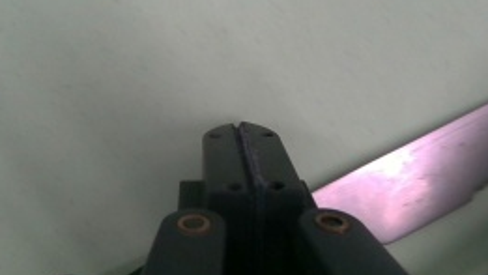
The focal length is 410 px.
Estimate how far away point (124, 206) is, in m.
0.11
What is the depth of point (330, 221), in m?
0.07
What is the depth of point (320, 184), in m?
0.10
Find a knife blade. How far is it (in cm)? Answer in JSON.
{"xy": [440, 171], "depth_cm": 10.2}
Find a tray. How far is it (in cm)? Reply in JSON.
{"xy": [38, 51], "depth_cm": 11.5}
